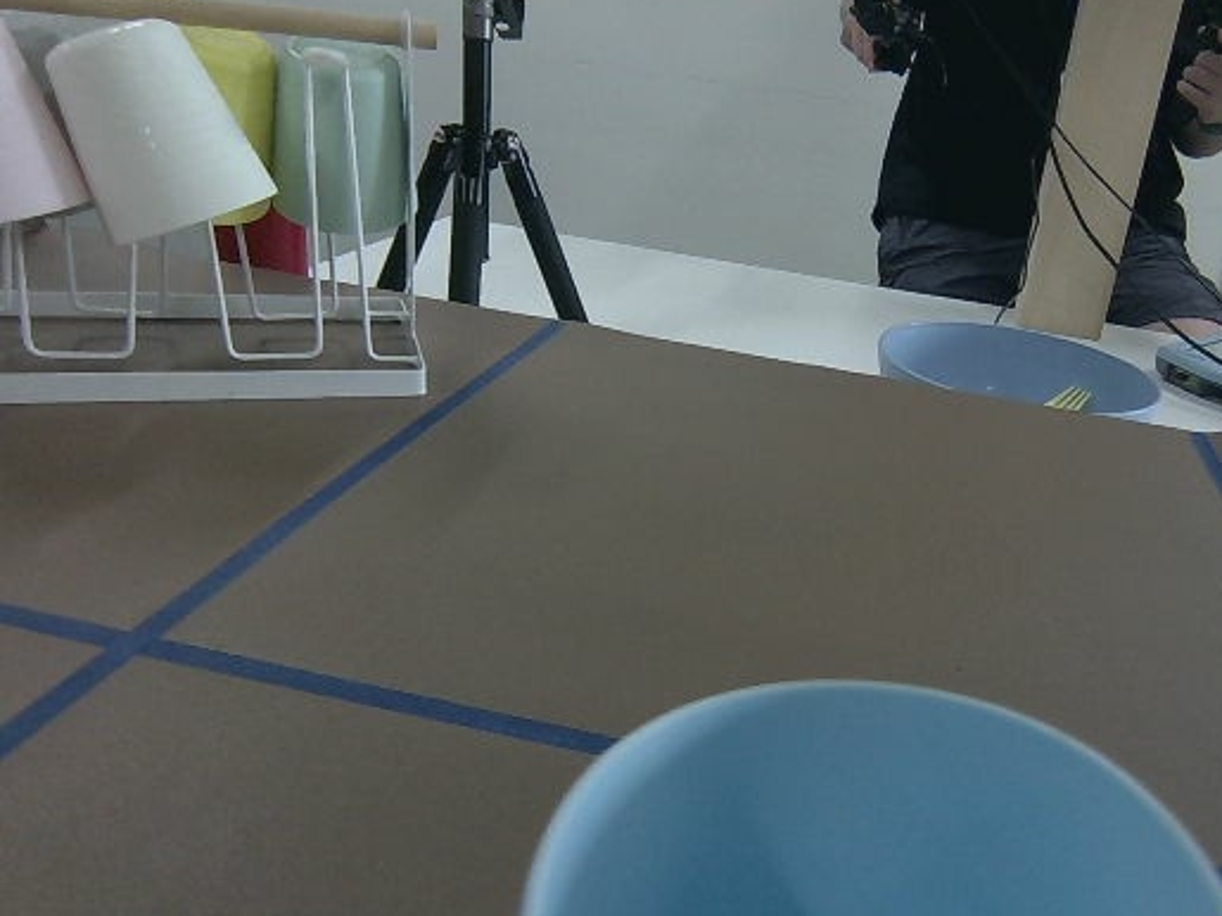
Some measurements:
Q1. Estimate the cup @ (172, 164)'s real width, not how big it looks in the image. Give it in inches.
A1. 2.5 in.

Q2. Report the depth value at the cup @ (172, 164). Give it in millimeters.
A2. 470 mm.

